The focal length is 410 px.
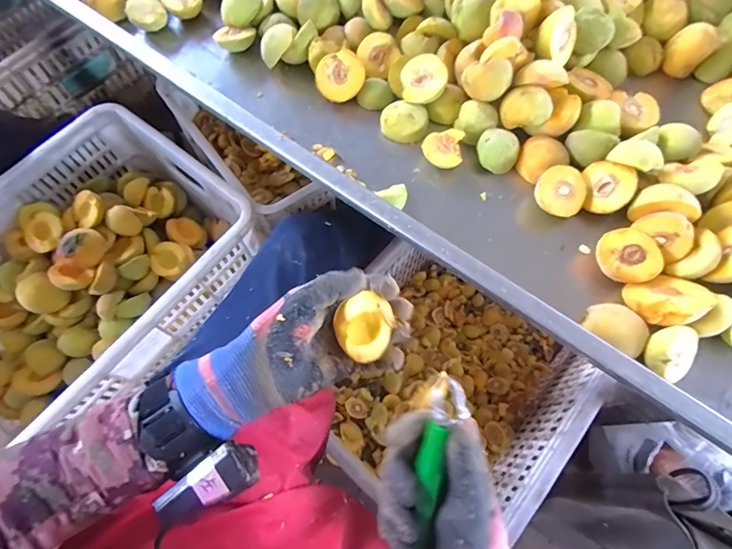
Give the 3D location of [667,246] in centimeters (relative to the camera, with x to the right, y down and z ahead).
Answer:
(33.3, -3.1, 45.5)

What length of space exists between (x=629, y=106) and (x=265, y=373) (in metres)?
0.56

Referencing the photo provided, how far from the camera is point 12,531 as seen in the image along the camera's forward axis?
26.0 centimetres

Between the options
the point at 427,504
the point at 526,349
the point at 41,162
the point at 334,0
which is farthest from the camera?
the point at 526,349

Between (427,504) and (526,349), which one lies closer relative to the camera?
(427,504)

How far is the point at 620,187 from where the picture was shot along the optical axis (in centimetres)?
47.1

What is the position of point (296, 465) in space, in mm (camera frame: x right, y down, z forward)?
(-69, 189, 408)

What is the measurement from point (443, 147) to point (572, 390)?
0.41 metres

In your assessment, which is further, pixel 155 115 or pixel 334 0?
pixel 155 115

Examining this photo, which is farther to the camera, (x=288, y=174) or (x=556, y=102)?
(x=288, y=174)

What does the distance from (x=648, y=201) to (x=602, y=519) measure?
1.563 ft

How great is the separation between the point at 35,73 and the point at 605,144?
105.3 centimetres

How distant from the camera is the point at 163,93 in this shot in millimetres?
709

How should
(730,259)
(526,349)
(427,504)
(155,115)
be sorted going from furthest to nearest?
(155,115) → (526,349) → (730,259) → (427,504)

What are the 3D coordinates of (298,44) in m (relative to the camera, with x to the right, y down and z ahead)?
(-0.088, -0.303, 0.542)

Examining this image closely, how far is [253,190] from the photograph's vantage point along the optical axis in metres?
0.72

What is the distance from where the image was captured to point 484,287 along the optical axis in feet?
1.36

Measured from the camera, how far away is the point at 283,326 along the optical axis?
29.4 centimetres

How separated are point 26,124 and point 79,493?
0.68m

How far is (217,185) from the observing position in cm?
64.3

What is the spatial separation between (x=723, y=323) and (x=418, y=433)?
1.137 ft

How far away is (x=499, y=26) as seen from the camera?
0.50 meters

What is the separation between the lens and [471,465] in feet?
0.86
